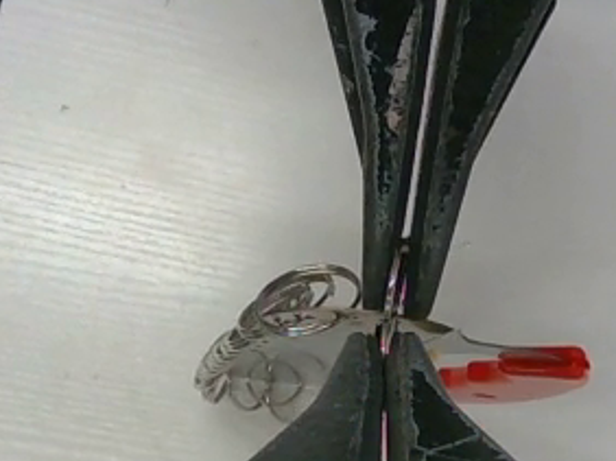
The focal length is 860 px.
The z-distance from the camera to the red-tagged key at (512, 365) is twenty centimetres.
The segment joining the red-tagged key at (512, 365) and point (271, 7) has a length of twenty centimetres.
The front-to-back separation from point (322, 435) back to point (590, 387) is twenty-two centimetres.
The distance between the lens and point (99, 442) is twenty-nine centimetres.
